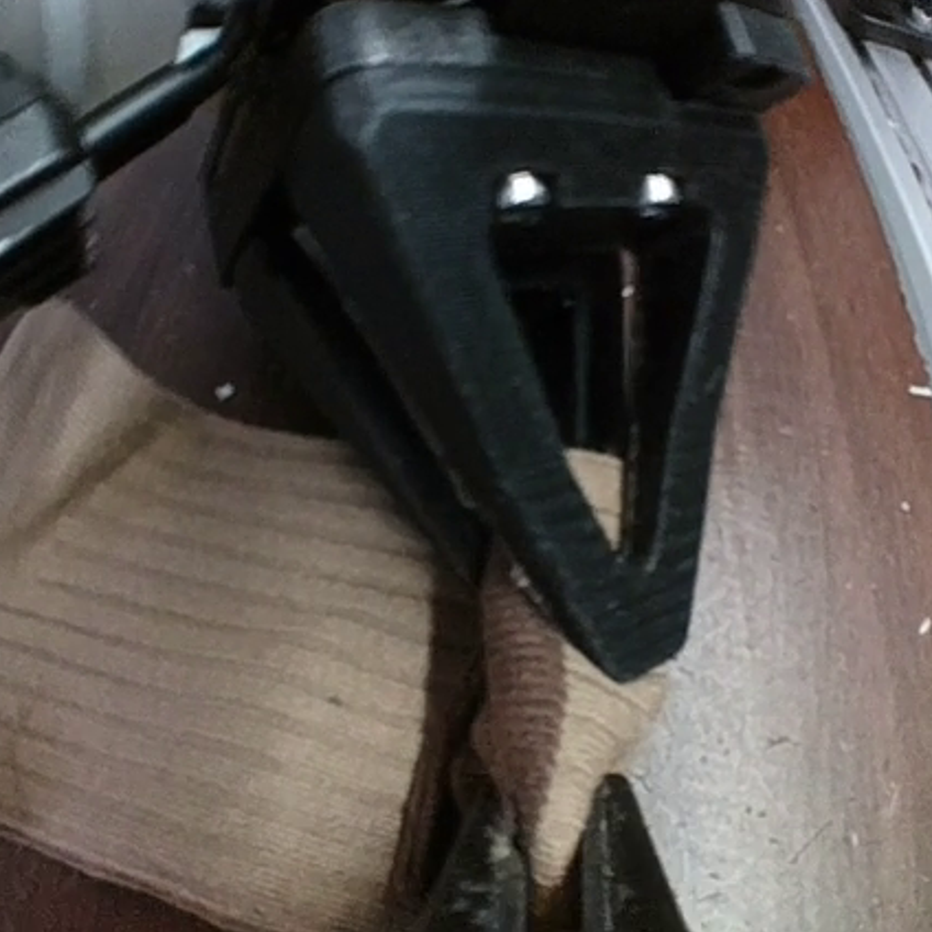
The end effector reaches the ribbed light-tan fabric sock at column 141, row 636 with its fingertips after moving 6.8 centimetres left, 1.1 centimetres up and 1.8 centimetres forward.
